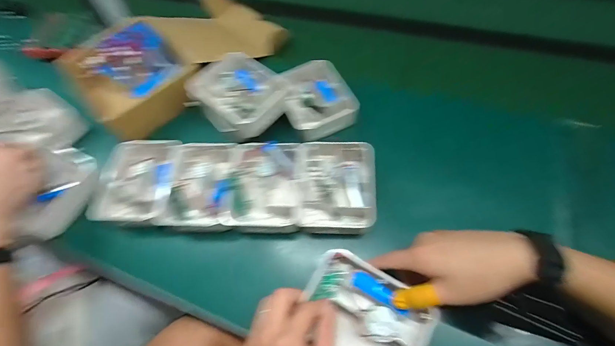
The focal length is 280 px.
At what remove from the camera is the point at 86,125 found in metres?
0.526

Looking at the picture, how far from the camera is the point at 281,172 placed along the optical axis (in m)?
0.409

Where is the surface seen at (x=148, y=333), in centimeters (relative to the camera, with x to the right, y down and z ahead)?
(-29.7, 29.9, 53.4)

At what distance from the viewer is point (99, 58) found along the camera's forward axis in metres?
0.507

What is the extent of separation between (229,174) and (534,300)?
1.168 ft

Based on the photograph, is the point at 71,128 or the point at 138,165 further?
the point at 71,128

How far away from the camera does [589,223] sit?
39.8cm

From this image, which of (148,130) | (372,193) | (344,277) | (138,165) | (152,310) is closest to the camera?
(344,277)

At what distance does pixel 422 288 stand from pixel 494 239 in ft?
0.274

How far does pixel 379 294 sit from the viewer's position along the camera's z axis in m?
0.322

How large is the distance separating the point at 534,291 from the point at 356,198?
0.213 metres

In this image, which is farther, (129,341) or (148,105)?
(129,341)

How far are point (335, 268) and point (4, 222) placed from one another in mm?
402

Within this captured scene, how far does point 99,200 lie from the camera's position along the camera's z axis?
41.6 cm

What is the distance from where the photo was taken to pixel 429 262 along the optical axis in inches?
11.31

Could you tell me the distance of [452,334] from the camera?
1.102 feet

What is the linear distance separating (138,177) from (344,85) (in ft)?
1.148

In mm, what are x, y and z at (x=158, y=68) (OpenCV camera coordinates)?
(-287, -203, 547)

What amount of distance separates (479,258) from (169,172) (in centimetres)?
41.7

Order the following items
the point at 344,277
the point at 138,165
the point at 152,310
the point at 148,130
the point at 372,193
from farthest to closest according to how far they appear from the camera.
the point at 152,310 → the point at 148,130 → the point at 138,165 → the point at 372,193 → the point at 344,277

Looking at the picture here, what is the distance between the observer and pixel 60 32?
2.060ft

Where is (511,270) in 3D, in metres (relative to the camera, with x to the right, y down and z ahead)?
(0.180, 0.086, 0.250)
